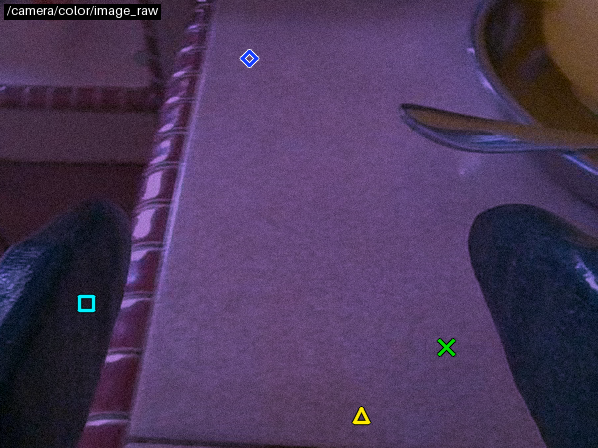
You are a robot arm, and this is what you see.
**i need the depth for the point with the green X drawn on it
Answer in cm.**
16.8

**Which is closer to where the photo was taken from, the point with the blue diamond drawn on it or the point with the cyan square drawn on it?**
point with the cyan square drawn on it

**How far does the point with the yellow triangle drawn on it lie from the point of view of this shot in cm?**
15.5

